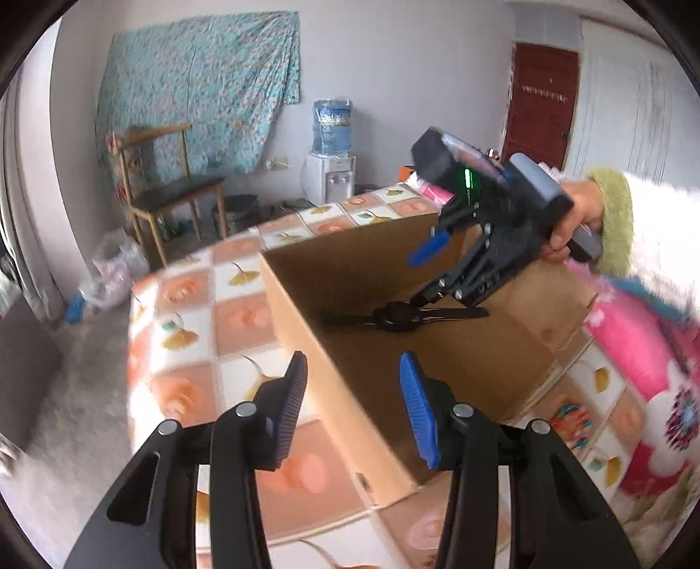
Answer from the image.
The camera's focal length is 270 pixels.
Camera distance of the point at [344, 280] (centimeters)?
~28.8 cm.

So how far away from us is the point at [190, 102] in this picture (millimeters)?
~1116 mm.

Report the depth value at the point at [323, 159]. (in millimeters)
~1569 mm.

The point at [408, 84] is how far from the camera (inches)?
~63.2 in.

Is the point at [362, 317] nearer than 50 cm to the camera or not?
Yes.

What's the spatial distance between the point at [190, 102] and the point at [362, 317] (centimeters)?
~176.2 cm.

